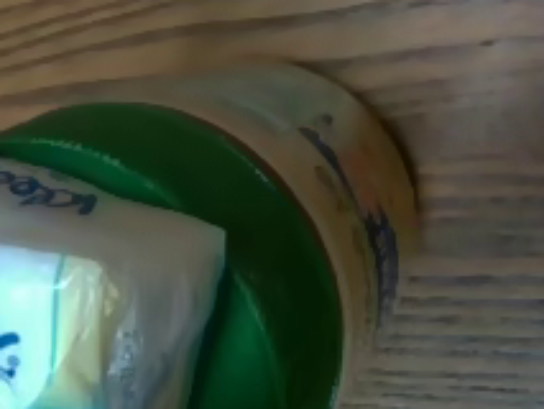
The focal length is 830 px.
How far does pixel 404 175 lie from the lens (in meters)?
0.17

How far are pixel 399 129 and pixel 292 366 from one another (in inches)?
3.14

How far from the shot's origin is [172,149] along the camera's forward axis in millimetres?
105

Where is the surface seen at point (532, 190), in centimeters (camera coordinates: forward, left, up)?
(16.7, -4.6, 0.2)

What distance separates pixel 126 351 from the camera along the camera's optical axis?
0.08m

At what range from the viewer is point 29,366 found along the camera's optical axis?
0.08 metres

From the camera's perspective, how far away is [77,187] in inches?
3.63

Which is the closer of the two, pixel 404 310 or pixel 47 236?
pixel 47 236

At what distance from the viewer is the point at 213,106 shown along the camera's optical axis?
0.12m

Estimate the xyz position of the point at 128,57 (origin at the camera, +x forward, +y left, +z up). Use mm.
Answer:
(185, 32, 33)

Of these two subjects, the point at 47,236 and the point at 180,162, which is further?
the point at 180,162

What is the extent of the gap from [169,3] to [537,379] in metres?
0.11

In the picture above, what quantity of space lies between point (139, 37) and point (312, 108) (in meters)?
0.06

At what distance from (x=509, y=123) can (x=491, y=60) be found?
0.040 feet

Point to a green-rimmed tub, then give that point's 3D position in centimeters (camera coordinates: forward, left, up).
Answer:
(300, 264), at (10.7, -0.3, -0.8)

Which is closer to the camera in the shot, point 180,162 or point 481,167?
point 180,162

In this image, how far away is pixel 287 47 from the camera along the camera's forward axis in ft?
0.57

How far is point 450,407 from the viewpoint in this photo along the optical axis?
18.2cm
